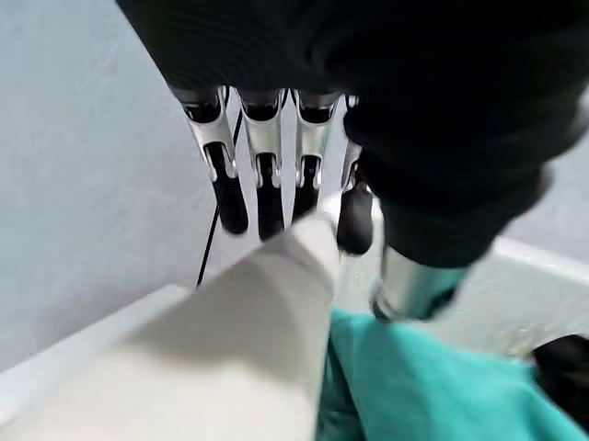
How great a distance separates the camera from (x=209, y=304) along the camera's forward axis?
0.267 feet

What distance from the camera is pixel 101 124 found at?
14.00 inches

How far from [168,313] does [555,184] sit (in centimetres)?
43.7

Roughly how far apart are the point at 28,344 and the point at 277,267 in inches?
18.47

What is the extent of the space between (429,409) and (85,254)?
1.366 ft

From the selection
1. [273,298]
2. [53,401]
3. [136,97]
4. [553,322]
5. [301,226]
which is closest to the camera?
[53,401]

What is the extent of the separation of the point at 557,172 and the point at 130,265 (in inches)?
21.05

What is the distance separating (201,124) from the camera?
0.356 ft

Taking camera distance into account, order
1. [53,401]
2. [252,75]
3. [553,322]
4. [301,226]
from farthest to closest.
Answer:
[553,322] > [301,226] > [252,75] > [53,401]

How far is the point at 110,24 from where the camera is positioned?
1.139ft

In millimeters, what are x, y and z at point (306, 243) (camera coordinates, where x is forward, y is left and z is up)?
(109, -2, -3)

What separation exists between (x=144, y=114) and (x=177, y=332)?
0.368 metres

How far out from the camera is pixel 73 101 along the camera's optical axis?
13.94 inches

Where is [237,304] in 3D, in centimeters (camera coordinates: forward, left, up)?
(8.3, 1.8, -1.9)

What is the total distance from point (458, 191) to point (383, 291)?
0.055 meters

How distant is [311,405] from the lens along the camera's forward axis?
2.67 inches

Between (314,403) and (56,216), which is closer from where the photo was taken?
(314,403)

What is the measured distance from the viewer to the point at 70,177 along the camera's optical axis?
36.1cm

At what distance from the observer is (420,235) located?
0.064m

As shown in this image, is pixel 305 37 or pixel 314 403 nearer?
pixel 305 37

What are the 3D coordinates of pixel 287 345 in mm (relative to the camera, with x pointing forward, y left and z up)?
(75, 3, -28)

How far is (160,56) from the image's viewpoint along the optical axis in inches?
2.54
